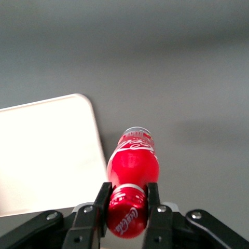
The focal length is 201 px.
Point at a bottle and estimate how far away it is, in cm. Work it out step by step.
Pixel: (132, 164)
Endpoints: (110, 182), (156, 183)
Apparent size = √((156 - 110)² + (183 - 182)²) = 46 px
Physical size ≈ 3.3 cm
Distance from the camera = focal length × physical size / apparent size = 201 × 3.3 / 46 = 14.4 cm
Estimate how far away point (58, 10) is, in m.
0.40
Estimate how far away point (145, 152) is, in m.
0.17
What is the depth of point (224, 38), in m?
0.40
